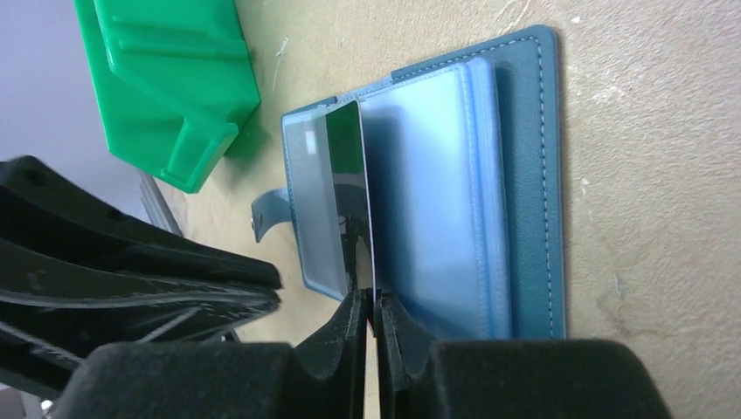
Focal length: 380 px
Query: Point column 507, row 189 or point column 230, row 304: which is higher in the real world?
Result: point column 230, row 304
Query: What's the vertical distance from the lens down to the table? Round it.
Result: around 4 inches
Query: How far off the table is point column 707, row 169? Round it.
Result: around 0 inches
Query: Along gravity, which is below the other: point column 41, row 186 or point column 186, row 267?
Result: point column 186, row 267
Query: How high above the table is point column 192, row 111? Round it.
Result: around 2 inches
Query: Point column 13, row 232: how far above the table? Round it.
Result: around 5 inches
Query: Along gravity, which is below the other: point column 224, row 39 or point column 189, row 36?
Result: point column 224, row 39
